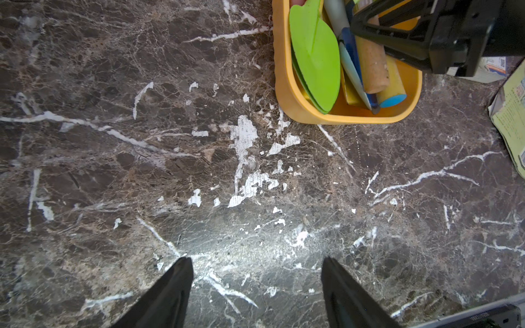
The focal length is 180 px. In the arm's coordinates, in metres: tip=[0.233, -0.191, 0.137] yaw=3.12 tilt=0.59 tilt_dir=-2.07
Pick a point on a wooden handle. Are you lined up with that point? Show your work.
Wooden handle: at (370, 51)
Spot straight below the gripper: (226, 214)
Gap right in the image: about 0.134 m
Gap up in the image: about 0.158 m
Image right, in the arm's axes = (cos(yaw), sin(yaw)) = (cos(3.12), sin(3.12)) = (-1.000, 0.022)
Image up, in the arm's axes = (-sin(yaw), cos(yaw)) = (-0.022, -1.000)
Move = gap right * image right + gap up * image up = 0.134 * (-1.000, 0.022) + 0.158 * (-0.022, -1.000) = (-0.137, -0.155) m
Target = tip + move = (0.233, -0.191) + (-0.137, -0.155) = (0.096, -0.346) m
Length of the move = sqrt((-0.137)^2 + (-0.155)^2) = 0.207 m
Lined up (within 0.02 m)? 0.207 >= 0.02, so no
